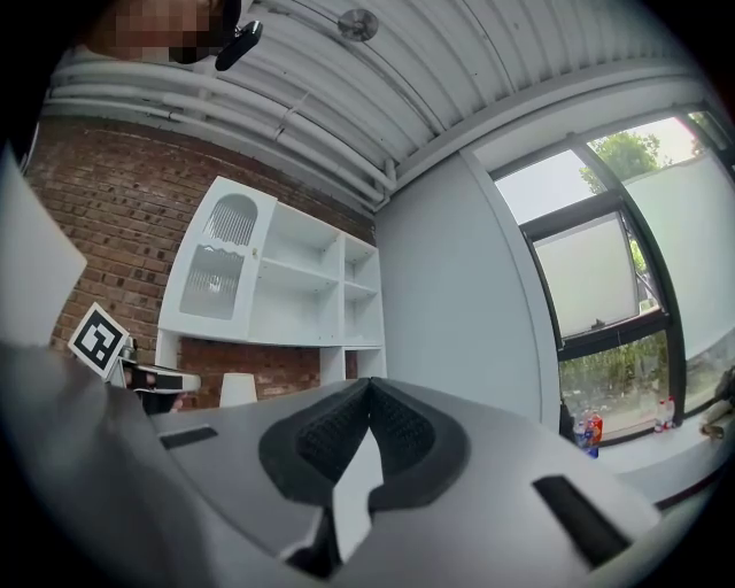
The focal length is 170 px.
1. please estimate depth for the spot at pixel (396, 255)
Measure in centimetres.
144.3 cm.
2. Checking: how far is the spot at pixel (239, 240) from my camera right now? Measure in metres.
0.568 m.
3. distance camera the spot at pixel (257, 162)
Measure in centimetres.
102.0 cm.
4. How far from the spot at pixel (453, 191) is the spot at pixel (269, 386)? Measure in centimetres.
179.1 cm.
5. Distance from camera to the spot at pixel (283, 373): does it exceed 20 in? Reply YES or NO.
YES.
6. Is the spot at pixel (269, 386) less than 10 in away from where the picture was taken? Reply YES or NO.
NO.
